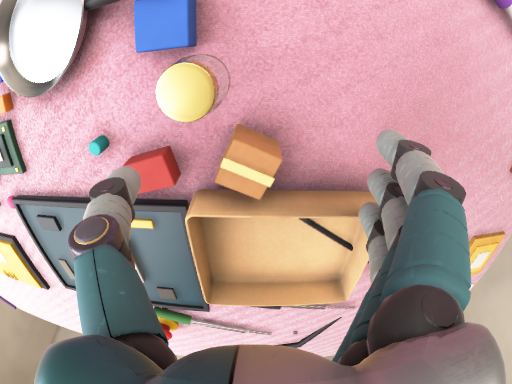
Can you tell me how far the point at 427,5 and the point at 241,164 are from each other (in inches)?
10.56

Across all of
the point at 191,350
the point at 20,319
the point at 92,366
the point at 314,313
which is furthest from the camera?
the point at 20,319

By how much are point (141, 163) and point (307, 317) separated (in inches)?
17.02

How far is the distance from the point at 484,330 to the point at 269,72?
0.782 ft

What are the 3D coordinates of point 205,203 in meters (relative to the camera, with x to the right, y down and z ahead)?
(-0.053, 0.012, 0.256)

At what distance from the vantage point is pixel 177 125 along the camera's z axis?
0.24 metres

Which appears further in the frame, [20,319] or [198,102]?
[20,319]

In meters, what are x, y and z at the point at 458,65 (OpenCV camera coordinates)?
(0.241, -0.150, 0.194)

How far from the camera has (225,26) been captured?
0.627 feet

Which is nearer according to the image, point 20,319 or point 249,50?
point 249,50

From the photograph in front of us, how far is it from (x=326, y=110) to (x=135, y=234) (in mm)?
293

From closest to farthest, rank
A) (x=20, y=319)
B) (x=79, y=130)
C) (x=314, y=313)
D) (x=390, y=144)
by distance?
(x=390, y=144)
(x=79, y=130)
(x=314, y=313)
(x=20, y=319)

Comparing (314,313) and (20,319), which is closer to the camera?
(314,313)

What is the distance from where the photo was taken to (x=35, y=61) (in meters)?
0.18

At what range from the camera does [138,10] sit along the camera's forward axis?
5.99 inches

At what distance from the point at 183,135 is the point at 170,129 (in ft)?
0.05

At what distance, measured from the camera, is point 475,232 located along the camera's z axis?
0.34 m

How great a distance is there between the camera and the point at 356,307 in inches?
17.65

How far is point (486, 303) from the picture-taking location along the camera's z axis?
105.8 cm

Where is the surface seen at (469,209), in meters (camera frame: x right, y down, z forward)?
(0.369, 0.030, 0.311)

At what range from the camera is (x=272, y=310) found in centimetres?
44.0

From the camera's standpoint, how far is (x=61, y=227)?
12.36 inches

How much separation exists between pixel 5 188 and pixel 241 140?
1.502 ft
